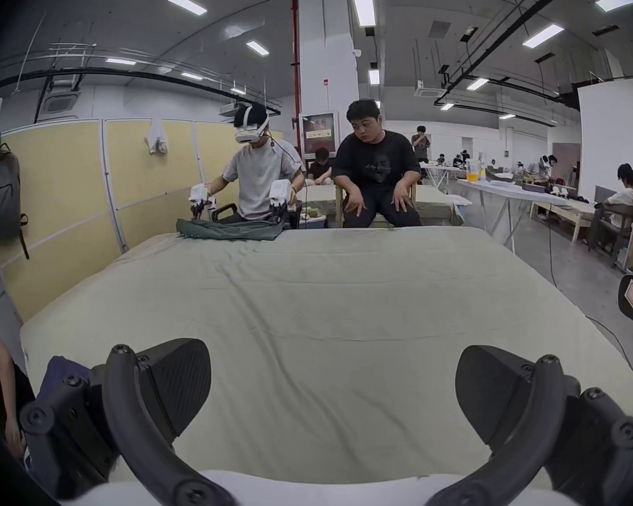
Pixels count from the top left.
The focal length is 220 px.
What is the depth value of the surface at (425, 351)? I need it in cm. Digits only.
35.3
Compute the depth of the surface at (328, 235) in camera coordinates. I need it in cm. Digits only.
98.1
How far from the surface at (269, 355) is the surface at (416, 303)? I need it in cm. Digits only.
35.0
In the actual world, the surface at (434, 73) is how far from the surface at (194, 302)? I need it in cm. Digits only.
1069.6
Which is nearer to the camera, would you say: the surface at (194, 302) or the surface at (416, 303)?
surface at (416, 303)
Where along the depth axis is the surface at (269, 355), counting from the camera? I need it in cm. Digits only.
39.0
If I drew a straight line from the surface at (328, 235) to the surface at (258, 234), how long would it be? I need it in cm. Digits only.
33.1
